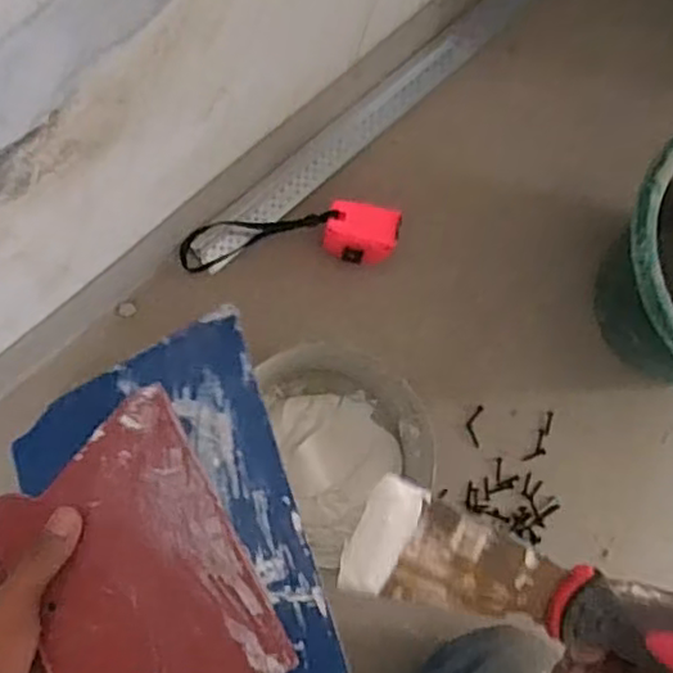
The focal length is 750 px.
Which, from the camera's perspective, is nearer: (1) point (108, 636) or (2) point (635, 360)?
(1) point (108, 636)

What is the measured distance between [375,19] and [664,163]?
0.823 feet

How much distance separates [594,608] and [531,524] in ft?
1.357

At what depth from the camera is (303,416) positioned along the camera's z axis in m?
0.696

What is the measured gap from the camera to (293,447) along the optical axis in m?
0.680

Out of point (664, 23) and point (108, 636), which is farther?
point (664, 23)

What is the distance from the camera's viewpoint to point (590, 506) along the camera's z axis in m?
0.744

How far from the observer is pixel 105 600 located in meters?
0.387

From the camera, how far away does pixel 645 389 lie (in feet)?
2.513

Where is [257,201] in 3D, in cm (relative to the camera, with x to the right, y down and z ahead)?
(-7.7, -12.7, 73.1)

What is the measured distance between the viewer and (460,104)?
799 mm

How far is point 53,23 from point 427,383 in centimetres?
51.4

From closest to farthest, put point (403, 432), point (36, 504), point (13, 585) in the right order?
point (13, 585) < point (36, 504) < point (403, 432)

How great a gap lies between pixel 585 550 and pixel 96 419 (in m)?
0.518

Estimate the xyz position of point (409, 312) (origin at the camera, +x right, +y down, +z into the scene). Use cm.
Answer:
(7.0, -2.1, 77.0)

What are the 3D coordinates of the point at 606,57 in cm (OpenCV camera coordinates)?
(25.7, -26.5, 79.1)

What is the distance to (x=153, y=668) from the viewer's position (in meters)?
0.376

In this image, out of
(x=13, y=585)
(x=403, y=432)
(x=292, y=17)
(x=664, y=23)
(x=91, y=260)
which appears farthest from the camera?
(x=664, y=23)

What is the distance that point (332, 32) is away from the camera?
1.902 feet

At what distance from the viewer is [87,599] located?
386 mm

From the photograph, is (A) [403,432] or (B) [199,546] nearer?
(B) [199,546]

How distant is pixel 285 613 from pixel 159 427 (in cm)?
12.5

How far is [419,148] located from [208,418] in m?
0.464
